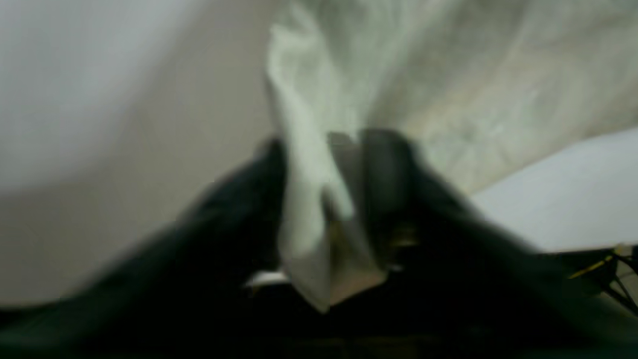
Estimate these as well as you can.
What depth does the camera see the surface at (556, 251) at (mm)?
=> 195 mm.
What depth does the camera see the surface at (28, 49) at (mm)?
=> 220 mm.
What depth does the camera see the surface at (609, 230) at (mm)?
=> 186 mm.
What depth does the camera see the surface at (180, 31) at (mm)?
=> 207 mm.
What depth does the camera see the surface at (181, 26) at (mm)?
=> 206 mm.
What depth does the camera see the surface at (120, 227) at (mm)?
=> 242 mm.
